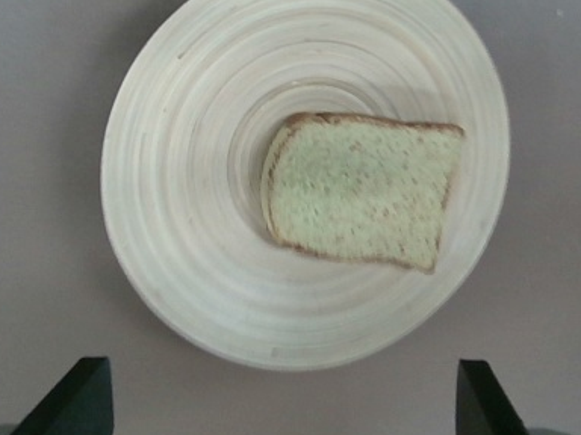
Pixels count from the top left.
(1) Is the gripper to the right of the plate @ (x=321, y=30)? True or false?
Solution: False.
(2) Going sideways, which direction moves the gripper toward the bread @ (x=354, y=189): right or left?
Solution: Right.
(3) If the robot picked up the plate @ (x=321, y=30), which way would it have to carry it in the image to reach the bread, down or up?
Solution: Down.
